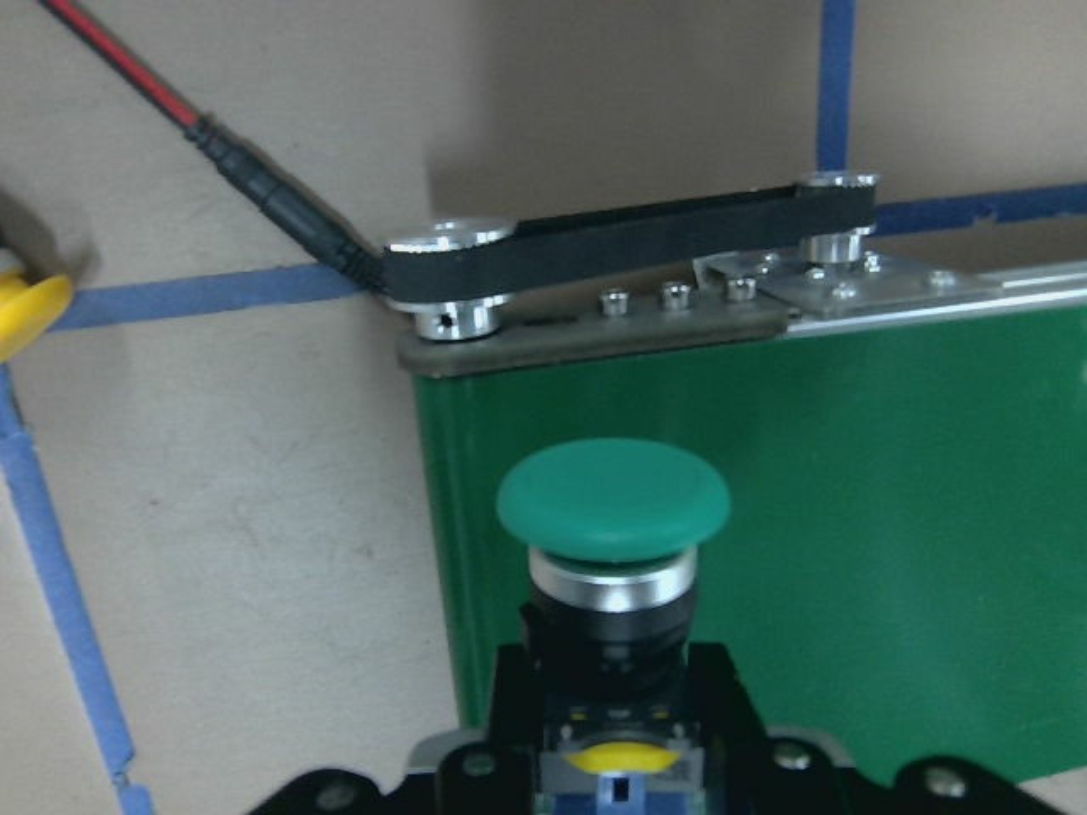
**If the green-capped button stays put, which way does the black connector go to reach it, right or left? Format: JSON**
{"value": "right"}

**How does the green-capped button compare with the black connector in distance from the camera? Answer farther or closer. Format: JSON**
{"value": "closer"}

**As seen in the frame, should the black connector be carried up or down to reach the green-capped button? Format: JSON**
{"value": "down"}

